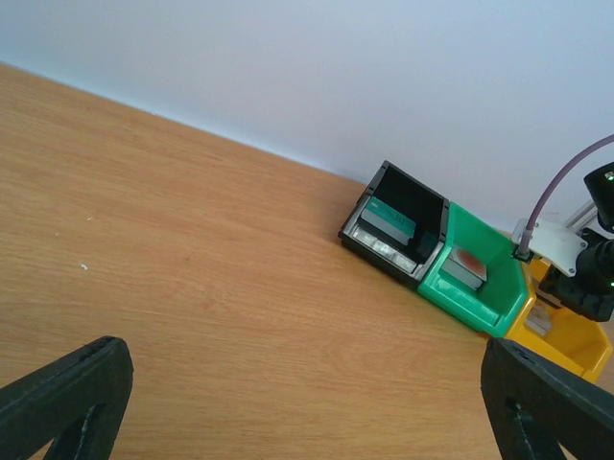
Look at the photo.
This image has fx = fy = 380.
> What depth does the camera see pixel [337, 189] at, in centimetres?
~62.5 cm
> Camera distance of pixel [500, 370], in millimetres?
~85 mm
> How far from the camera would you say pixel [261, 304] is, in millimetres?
~377 mm
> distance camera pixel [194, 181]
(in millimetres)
~476 mm
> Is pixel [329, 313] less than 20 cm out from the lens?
nope
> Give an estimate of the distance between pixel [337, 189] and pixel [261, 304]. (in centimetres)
~30.1 cm
